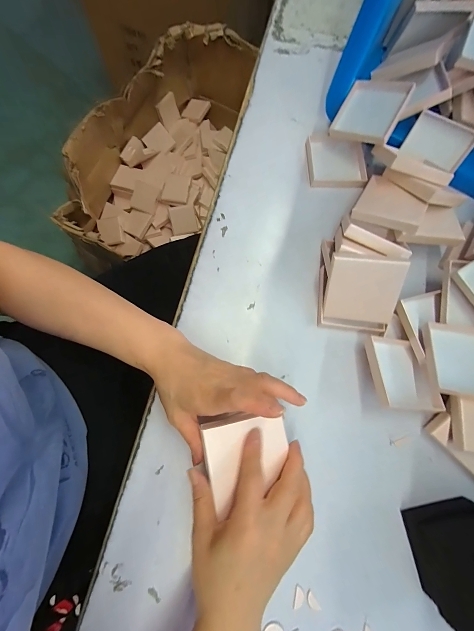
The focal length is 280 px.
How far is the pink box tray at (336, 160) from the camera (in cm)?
39.0
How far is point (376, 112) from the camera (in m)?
0.36
